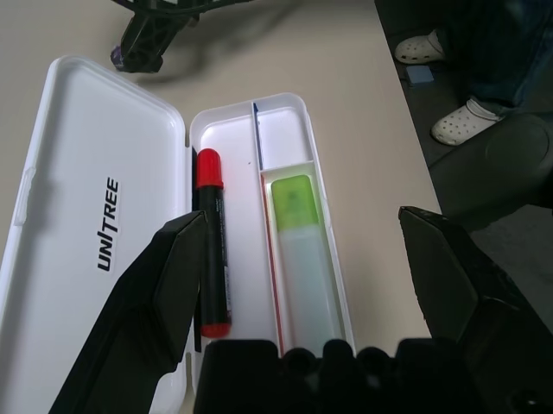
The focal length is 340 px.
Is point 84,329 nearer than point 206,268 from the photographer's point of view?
Yes

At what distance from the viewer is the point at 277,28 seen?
303 millimetres

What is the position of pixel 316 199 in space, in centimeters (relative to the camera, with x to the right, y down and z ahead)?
(2.7, -0.6, 22.3)

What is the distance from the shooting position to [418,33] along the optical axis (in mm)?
1163

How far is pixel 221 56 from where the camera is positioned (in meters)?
0.297

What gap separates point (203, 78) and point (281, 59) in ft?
0.220

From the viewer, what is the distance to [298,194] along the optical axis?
0.224 meters

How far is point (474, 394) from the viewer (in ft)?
0.182

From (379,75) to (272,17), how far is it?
11.8cm

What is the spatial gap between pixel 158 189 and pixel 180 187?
0.016 metres

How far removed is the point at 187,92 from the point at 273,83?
0.234ft

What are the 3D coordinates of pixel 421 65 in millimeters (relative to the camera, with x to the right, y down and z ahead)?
(469, -460, 1095)

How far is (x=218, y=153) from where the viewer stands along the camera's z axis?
0.806 feet

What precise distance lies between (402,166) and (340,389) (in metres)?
0.195

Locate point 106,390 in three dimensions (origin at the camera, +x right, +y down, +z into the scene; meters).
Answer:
(-0.033, 0.036, 0.067)

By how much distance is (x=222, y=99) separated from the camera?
0.274 m

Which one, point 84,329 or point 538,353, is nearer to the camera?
point 538,353

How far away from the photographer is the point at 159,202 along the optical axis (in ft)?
0.698

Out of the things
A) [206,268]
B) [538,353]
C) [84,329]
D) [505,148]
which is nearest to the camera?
[538,353]

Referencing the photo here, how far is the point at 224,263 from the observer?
204 millimetres

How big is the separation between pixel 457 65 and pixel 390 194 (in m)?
1.071

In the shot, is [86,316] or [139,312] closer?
[139,312]

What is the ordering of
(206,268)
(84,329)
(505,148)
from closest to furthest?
(84,329)
(206,268)
(505,148)
